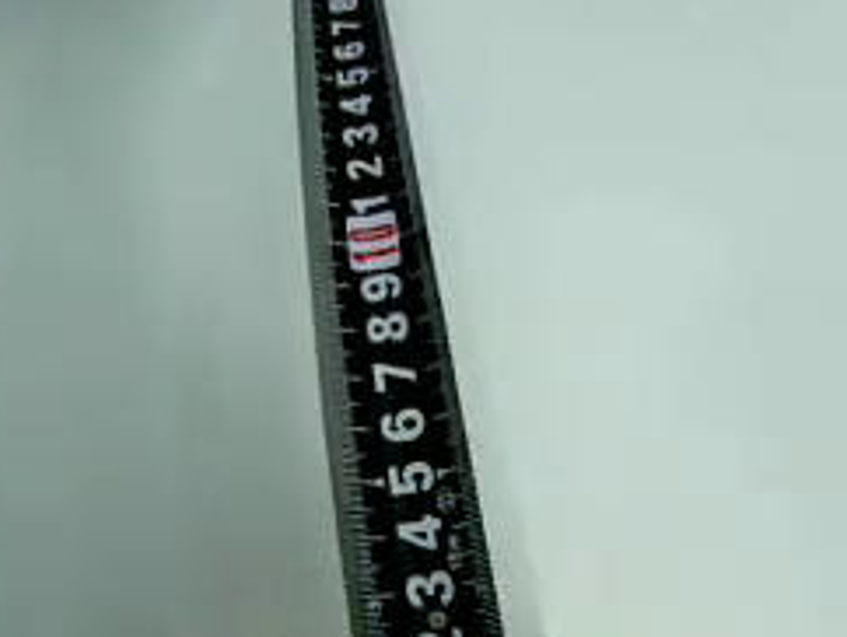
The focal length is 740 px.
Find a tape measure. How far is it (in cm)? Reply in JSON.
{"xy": [411, 533], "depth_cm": 11.9}
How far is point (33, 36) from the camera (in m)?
0.20
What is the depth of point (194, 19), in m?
0.19
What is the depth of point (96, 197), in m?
0.17
